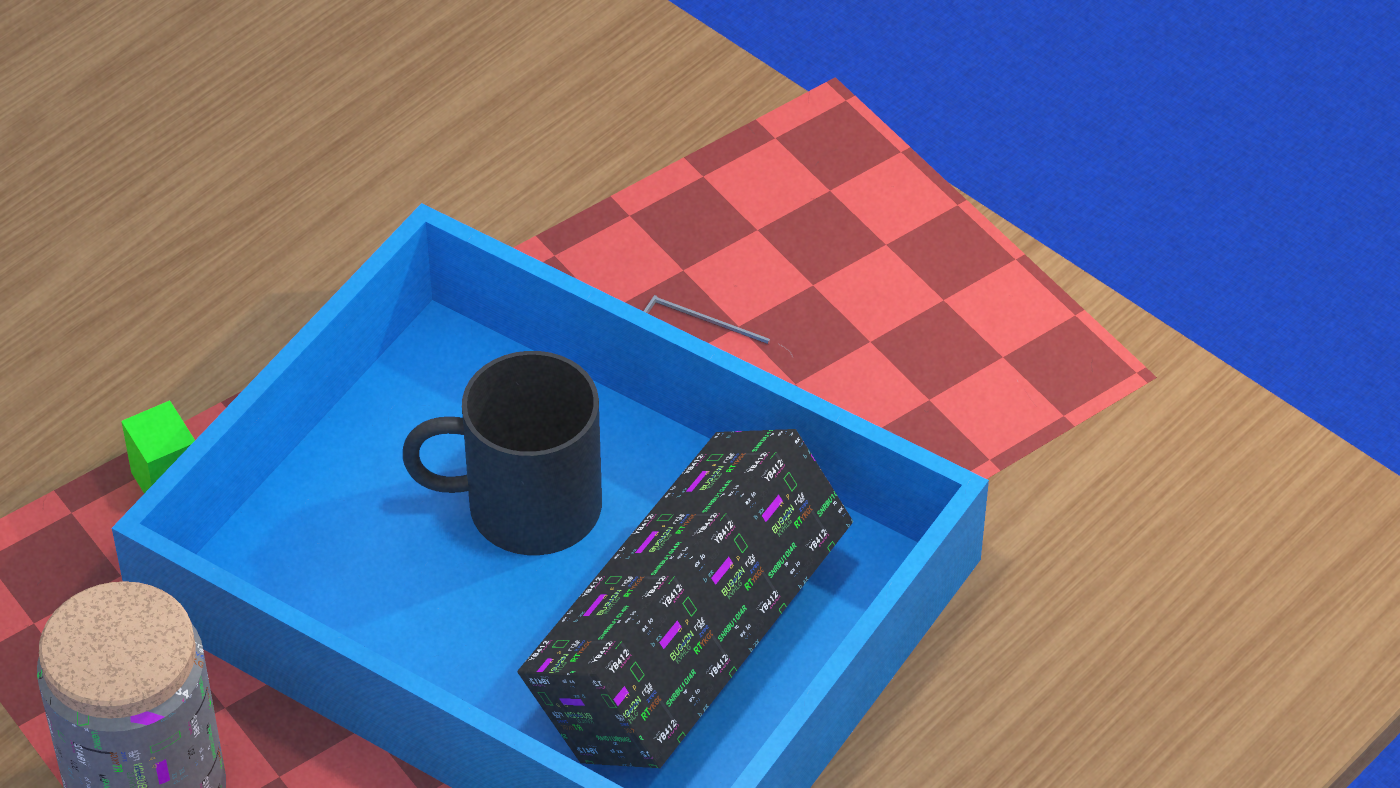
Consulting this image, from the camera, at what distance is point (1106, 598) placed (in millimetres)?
2068

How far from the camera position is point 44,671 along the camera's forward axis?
185.8cm

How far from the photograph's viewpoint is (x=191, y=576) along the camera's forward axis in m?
1.989

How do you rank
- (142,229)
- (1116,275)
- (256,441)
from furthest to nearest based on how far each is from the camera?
(1116,275) > (142,229) > (256,441)

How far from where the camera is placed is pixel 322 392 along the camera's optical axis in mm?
2136

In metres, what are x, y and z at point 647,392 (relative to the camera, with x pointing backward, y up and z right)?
(-2.146, 0.001, -0.032)

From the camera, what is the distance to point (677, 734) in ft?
6.400

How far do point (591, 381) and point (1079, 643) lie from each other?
1.051 feet

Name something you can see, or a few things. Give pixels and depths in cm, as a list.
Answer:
- hex key (704, 318): 220.4 cm
- box (686, 598): 195.9 cm

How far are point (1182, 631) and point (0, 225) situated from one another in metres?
0.793

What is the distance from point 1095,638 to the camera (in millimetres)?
2049

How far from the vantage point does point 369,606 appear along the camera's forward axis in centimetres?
205.9

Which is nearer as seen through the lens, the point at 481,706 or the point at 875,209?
the point at 481,706

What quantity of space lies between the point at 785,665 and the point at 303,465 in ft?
1.059

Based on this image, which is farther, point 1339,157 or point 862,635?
point 1339,157

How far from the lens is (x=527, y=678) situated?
1.956 metres

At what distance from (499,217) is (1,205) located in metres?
0.320

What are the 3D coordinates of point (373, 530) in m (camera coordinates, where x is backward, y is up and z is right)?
(-2.095, -0.081, -0.193)
